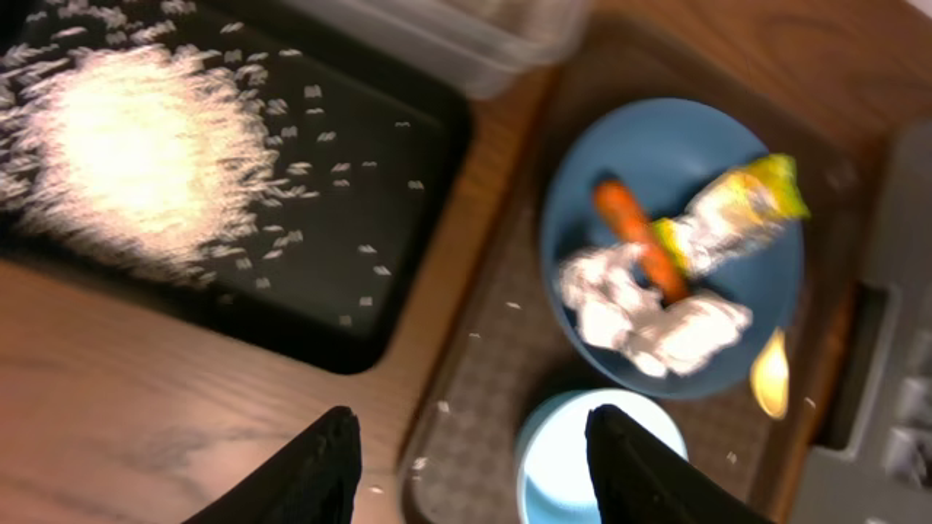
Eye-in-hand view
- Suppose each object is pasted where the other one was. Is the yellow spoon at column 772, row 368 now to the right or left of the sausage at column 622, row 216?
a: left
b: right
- a
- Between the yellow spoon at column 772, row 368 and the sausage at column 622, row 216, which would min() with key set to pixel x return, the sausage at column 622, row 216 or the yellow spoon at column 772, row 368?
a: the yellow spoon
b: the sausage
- b
